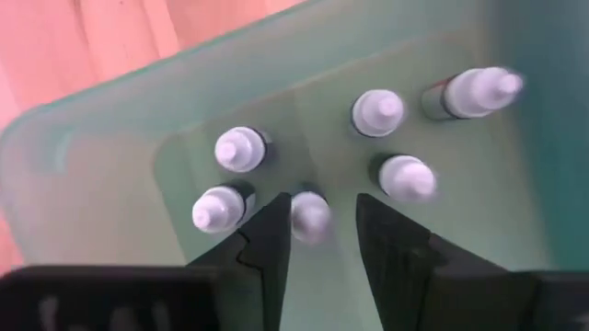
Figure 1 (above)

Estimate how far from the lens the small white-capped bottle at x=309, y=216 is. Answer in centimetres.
Around 10.7 centimeters.
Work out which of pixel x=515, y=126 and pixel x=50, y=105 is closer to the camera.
Pixel x=515, y=126.
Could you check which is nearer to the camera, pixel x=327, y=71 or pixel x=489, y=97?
Pixel x=489, y=97.
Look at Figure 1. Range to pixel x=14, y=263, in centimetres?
Around 16.6 centimeters.
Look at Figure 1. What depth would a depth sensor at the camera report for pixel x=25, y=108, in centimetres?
Around 15.8 centimeters.
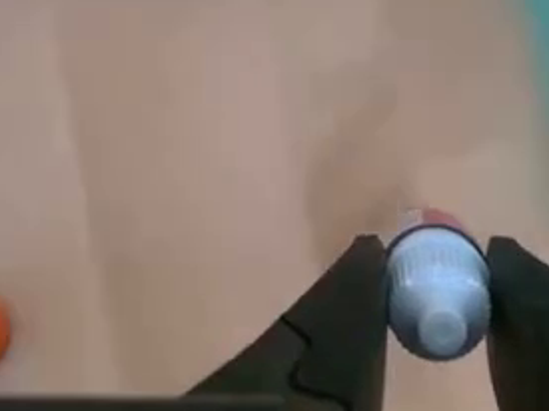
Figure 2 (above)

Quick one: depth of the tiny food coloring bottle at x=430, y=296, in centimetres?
Around 8.6 centimeters.
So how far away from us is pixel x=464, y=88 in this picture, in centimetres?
Around 27.0 centimeters.
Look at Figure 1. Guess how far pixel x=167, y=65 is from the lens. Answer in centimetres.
Around 15.0 centimeters.
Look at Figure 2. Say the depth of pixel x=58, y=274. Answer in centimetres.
Around 29.6 centimeters.
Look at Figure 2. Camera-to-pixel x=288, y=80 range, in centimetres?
Around 28.2 centimeters.
